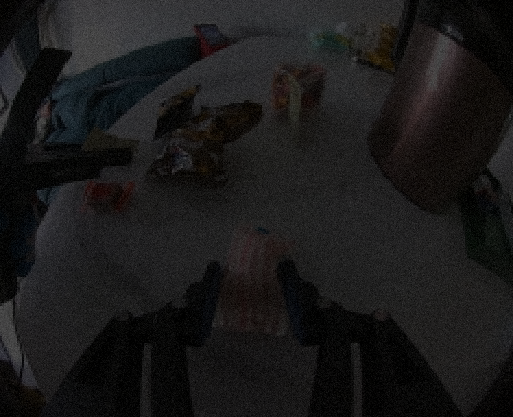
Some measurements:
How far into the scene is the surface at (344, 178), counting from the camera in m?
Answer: 0.162 m
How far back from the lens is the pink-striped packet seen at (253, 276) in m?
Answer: 0.108 m
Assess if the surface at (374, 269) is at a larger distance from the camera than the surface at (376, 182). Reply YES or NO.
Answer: NO
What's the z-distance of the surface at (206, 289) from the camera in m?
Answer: 0.088 m
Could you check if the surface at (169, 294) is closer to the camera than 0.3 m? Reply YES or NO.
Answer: YES
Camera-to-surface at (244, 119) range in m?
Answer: 0.141 m
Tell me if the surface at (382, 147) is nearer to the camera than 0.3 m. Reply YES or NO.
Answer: YES
